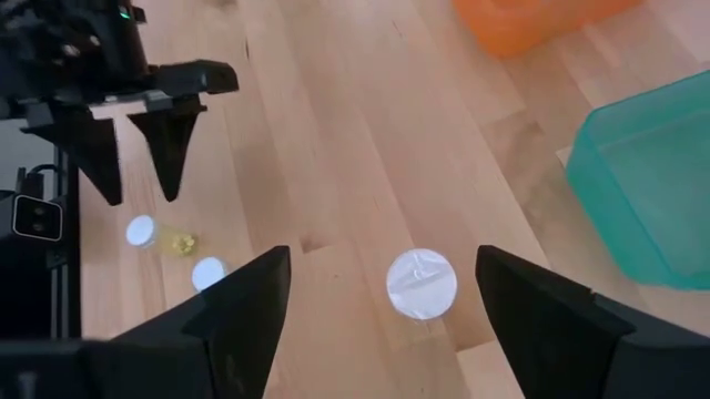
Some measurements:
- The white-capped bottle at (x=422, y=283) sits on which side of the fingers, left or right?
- Right.
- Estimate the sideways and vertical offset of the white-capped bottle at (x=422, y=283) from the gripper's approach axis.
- Right: 3.3 cm and down: 7.8 cm.
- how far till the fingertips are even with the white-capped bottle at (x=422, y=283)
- About 10.4 cm.
